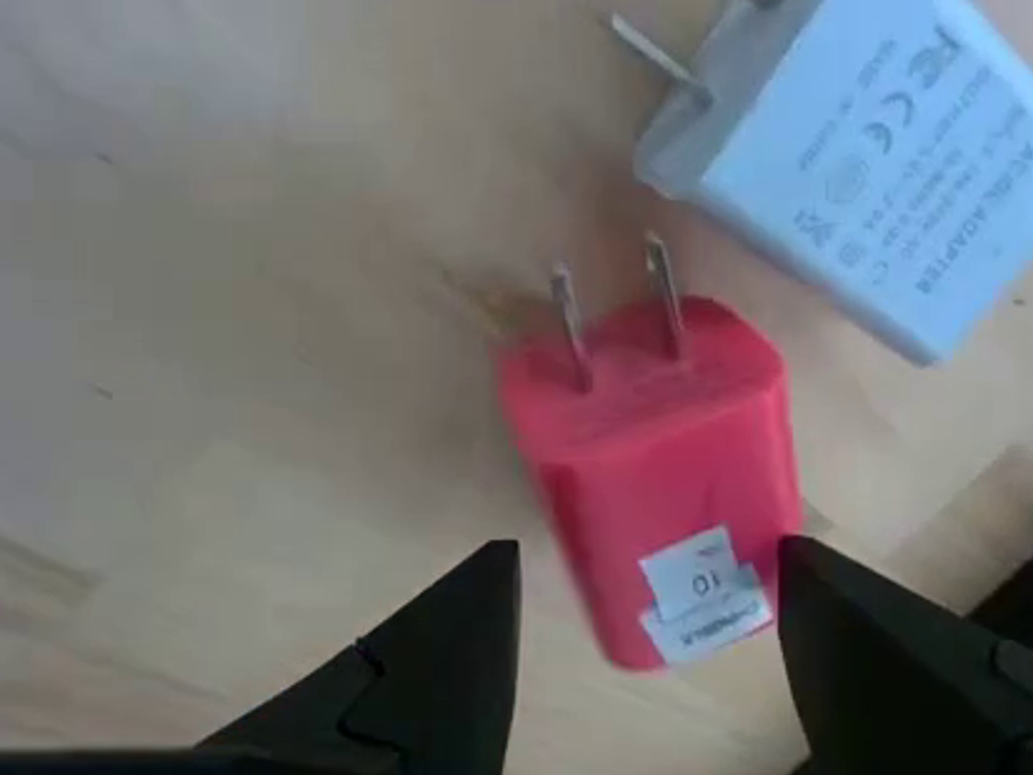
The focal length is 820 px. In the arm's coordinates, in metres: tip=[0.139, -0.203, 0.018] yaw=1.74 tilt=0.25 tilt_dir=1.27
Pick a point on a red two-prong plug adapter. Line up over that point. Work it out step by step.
Red two-prong plug adapter: pixel (654, 463)
Spot straight below the gripper: (666, 583)
Error right in the picture ≈ -0.004 m
Error up in the picture ≈ 0.019 m
Picture right, in the arm's axes = (cos(yaw), sin(yaw)) = (cos(1.74), sin(1.74)) = (-0.168, 0.986)
Picture up, in the arm's axes = (-sin(yaw), cos(yaw)) = (-0.986, -0.168)
Move = error right · picture right + error up · picture up = -0.004 · (-0.168, 0.986) + 0.019 · (-0.986, -0.168) = (-0.018, -0.007) m
Goal = tip + move = (0.139, -0.203) + (-0.018, -0.007) = (0.121, -0.210) m
Length of the move = √((-0.018)² + (-0.007)²) = 0.019 m
Lined up before the move (within 0.02 m)? 0.019 < 0.02, so yes
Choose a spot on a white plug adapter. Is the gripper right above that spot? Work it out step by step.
White plug adapter: pixel (871, 153)
Spot straight below the gripper: (666, 583)
Error right in the picture ≈ 0.024 m
Error up in the picture ≈ 0.053 m
Picture right, in the arm's axes = (cos(yaw), sin(yaw)) = (cos(1.74), sin(1.74)) = (-0.168, 0.986)
Picture up, in the arm's axes = (-sin(yaw), cos(yaw)) = (-0.986, -0.168)
Move = error right · picture right + error up · picture up = 0.024 · (-0.168, 0.986) + 0.053 · (-0.986, -0.168) = (-0.056, 0.015) m
Goal = tip + move = (0.139, -0.203) + (-0.056, 0.015) = (0.083, -0.188) m
Length of the move = √((-0.056)² + 0.015²) = 0.058 m
Lined up (within 0.02 m)? 0.058 ≥ 0.02, so no
